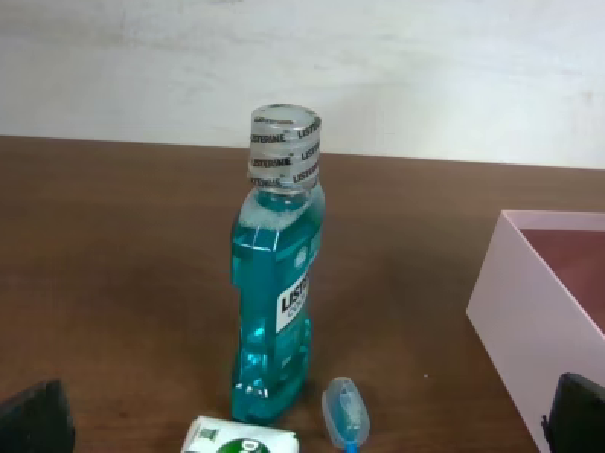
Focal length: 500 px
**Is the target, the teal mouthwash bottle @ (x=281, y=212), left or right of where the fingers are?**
left

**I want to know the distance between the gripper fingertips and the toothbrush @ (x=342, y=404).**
about 19.4cm

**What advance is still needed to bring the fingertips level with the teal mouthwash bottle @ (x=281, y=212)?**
about 13.3cm

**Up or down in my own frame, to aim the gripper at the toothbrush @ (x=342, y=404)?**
down

